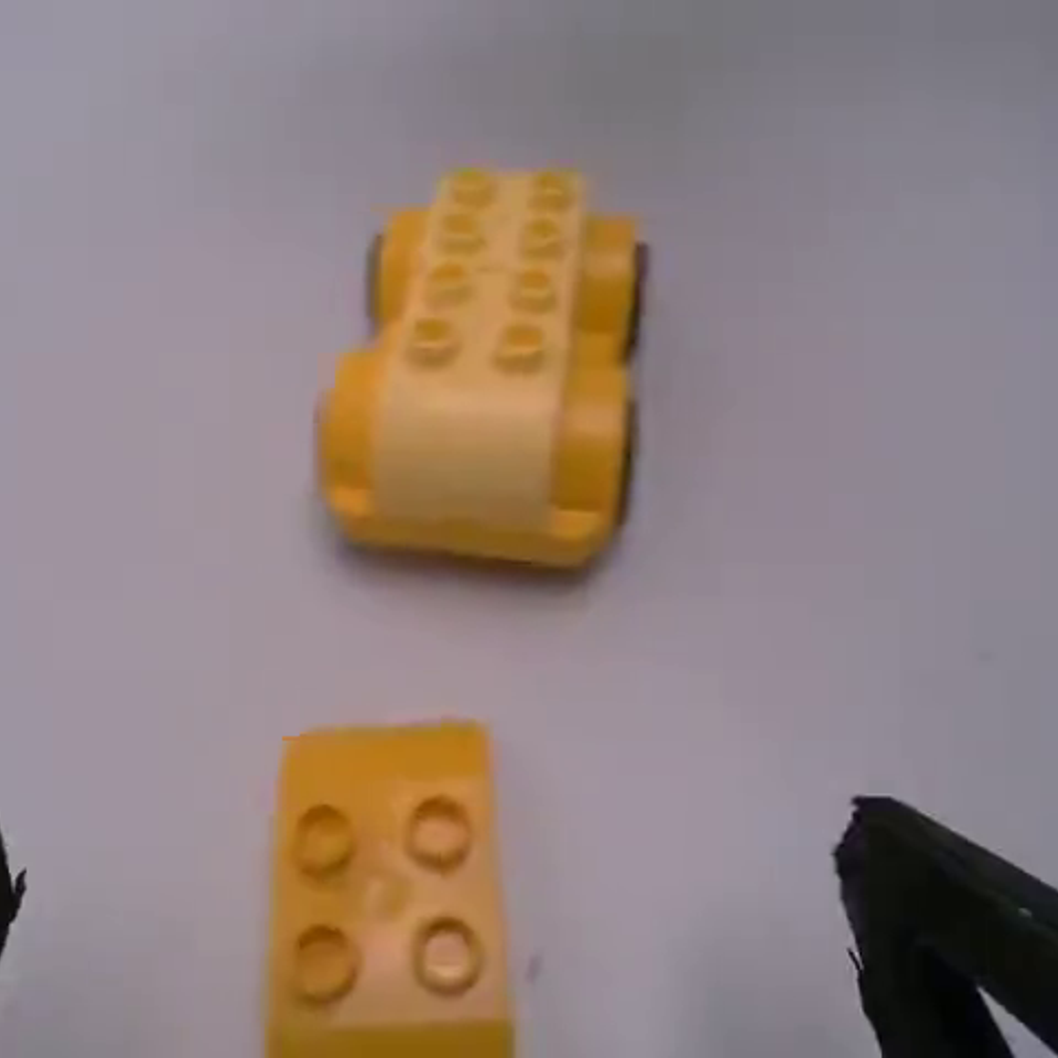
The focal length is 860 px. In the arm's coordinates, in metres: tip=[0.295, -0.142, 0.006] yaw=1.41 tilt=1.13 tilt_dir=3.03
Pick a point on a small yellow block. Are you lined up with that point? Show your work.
Small yellow block: at (386, 893)
Where the gripper would land if lowered vertically: (451, 914)
Offset right in the picture ~ -0.009 m
Offset up in the picture ~ 0.003 m
Picture right, in the arm's axes = (cos(yaw), sin(yaw)) = (cos(1.41), sin(1.41)) = (0.160, 0.987)
Picture up, in the arm's axes = (-sin(yaw), cos(yaw)) = (-0.987, 0.160)
Move = offset right * picture right + offset up * picture up = -0.009 * (0.160, 0.987) + 0.003 * (-0.987, 0.160) = (-0.004, -0.008) m
Goal = tip + move = (0.295, -0.142) + (-0.004, -0.008) = (0.291, -0.150) m
Length of the move = sqrt((-0.004)**2 + (-0.008)**2) = 0.009 m
Lined up (within 0.02 m)? 0.009 < 0.02, so yes
